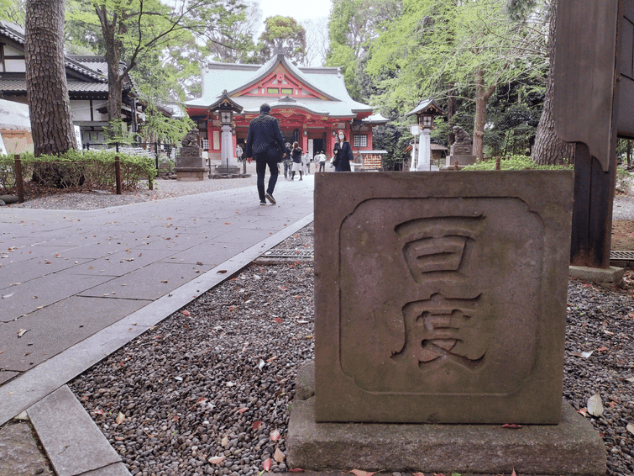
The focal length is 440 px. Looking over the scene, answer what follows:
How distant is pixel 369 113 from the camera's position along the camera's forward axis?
2765 cm

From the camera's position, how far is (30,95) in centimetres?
945

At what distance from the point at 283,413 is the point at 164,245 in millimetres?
3597

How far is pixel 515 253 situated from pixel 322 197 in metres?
0.63

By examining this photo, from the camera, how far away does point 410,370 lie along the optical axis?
144 centimetres

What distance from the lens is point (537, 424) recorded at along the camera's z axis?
146 cm

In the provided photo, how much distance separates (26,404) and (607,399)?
7.67ft

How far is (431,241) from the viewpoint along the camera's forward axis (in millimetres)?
1394

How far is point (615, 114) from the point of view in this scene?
327 cm

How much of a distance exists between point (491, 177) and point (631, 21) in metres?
3.18

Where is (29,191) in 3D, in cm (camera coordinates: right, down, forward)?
(-619, -100, 959)

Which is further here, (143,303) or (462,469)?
(143,303)

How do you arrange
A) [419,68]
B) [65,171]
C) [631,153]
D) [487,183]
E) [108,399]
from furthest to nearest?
[631,153], [419,68], [65,171], [108,399], [487,183]

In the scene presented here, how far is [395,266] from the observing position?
1395mm

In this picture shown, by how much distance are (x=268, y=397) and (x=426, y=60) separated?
1604 cm

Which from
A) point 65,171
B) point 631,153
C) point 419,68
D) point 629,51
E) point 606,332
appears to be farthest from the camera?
point 631,153

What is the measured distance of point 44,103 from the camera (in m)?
9.50

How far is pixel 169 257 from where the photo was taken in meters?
4.31

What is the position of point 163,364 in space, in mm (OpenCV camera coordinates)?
(-741, 610, 2136)

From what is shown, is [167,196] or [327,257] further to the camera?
[167,196]

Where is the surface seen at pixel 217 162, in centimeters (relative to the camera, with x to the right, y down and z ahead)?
(-596, -449, 2641)

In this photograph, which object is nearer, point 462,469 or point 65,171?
point 462,469

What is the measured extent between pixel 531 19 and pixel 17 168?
1262 cm
